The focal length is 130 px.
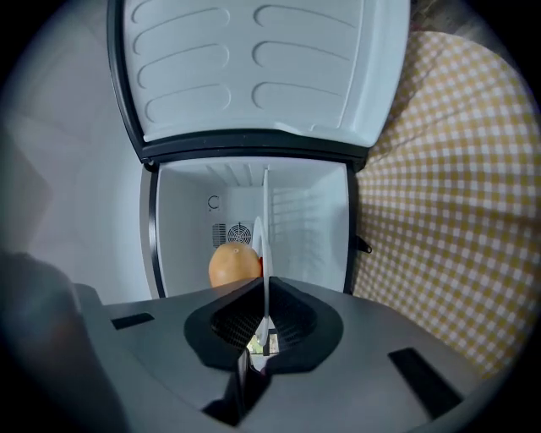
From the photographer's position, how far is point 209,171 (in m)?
0.276

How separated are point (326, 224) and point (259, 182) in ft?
0.781

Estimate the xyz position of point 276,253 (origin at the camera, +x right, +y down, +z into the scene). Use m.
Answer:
(0.025, 0.143, 0.455)

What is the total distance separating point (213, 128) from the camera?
0.552 feet

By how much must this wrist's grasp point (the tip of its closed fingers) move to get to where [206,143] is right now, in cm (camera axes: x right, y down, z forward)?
(-9.7, -16.9, 7.5)

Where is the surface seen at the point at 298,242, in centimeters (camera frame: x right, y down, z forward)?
(10.5, 10.2, 45.5)

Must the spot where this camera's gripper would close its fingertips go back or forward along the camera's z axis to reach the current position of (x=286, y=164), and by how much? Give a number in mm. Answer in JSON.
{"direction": "forward", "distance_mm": 157}

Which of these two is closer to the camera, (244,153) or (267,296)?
(267,296)

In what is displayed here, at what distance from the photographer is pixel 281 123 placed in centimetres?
16.0

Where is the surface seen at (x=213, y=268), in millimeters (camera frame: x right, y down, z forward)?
(-61, 58, 124)

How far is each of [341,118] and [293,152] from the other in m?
0.100

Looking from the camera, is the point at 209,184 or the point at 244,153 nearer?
the point at 244,153

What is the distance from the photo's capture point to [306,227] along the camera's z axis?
0.456 metres

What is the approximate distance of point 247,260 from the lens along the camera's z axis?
123 millimetres

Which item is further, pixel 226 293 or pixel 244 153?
pixel 244 153

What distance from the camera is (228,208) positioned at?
1.435 feet

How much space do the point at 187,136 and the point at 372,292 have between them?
1.554 feet

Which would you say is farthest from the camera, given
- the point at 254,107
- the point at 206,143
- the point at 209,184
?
the point at 209,184

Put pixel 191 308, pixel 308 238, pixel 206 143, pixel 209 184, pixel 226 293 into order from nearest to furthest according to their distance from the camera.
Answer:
pixel 191 308, pixel 226 293, pixel 206 143, pixel 209 184, pixel 308 238

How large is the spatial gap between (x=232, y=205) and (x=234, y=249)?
1.096 feet

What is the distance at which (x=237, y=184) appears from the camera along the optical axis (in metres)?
0.406

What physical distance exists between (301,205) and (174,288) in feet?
1.519

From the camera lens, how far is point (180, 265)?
0.287 meters

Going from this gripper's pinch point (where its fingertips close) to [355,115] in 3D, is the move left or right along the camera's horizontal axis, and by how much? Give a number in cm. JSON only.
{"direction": "right", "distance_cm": 14.4}

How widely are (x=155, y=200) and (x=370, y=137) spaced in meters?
0.425

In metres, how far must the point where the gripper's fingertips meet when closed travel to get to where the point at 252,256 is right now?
0.025

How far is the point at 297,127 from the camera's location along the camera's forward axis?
0.157 metres
